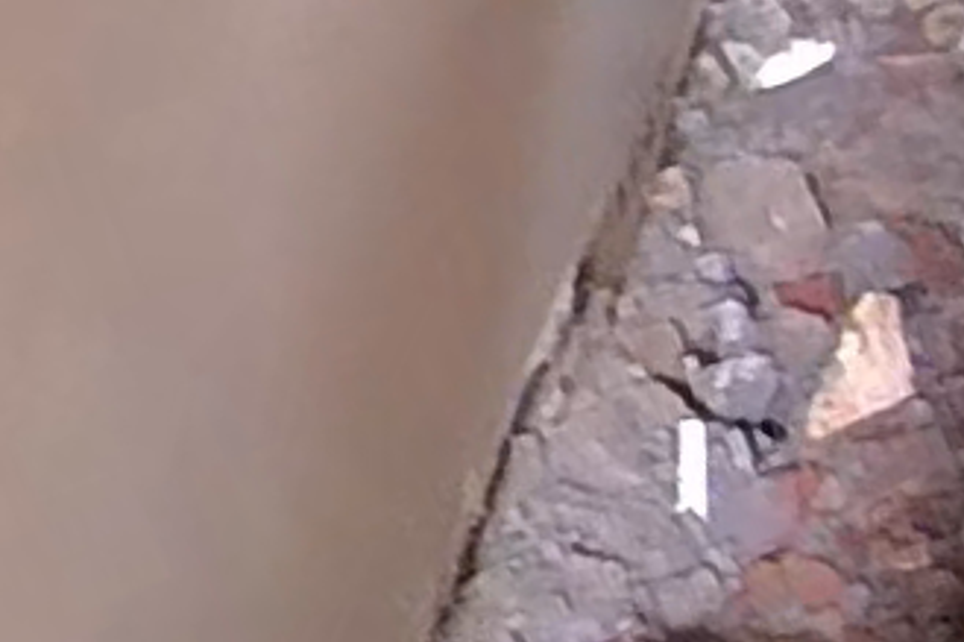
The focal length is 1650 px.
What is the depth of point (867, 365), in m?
1.141
